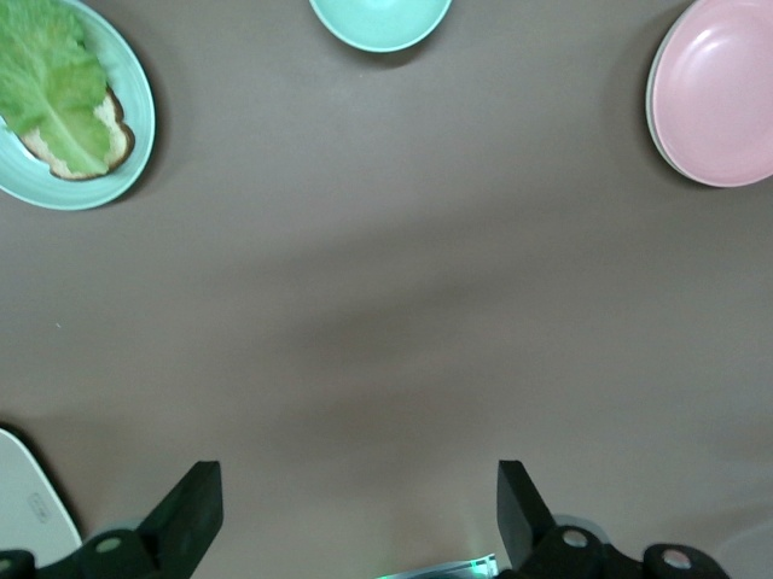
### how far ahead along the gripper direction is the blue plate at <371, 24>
I'd say 11.8in.

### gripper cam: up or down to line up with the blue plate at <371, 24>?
Up from the camera's view.

